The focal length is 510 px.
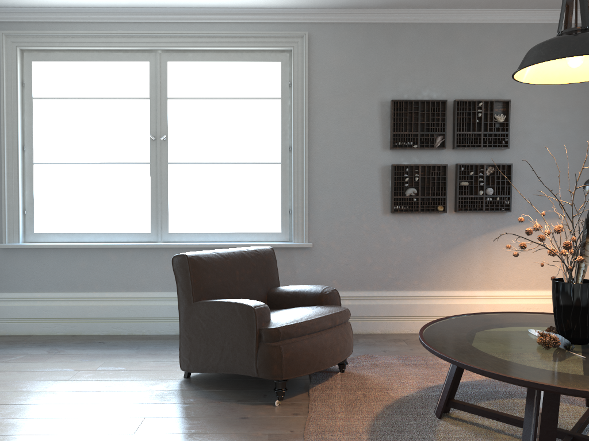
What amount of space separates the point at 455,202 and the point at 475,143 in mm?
532

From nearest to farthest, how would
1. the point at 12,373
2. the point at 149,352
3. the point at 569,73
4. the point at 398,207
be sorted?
the point at 569,73, the point at 12,373, the point at 149,352, the point at 398,207

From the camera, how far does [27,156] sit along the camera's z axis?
4358mm

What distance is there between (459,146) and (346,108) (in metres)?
1.01

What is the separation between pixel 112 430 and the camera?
8.09 feet

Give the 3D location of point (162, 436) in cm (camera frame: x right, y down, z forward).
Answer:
(-62, 103, 241)

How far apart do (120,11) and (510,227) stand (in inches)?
148

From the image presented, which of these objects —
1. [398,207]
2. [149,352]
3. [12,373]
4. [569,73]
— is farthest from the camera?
[398,207]

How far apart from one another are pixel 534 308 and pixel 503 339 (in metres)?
2.38

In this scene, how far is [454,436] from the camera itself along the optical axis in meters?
2.37

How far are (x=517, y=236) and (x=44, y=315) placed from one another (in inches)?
161

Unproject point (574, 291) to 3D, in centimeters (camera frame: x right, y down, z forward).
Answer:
(118, 32, 215)

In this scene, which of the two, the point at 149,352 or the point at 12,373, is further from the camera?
the point at 149,352

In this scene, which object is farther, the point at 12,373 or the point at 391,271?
the point at 391,271

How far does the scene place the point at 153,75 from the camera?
436 centimetres

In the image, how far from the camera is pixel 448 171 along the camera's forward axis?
14.3 feet

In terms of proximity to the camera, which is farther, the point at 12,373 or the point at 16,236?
the point at 16,236

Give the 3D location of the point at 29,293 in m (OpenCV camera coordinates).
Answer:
(-2.25, 0.65, 4.34)

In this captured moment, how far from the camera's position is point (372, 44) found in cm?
434

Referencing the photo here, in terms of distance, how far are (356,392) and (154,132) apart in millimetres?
2742

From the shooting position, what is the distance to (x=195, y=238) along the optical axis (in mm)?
4392

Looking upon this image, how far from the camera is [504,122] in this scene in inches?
171

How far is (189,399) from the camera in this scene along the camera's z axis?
2.86 m
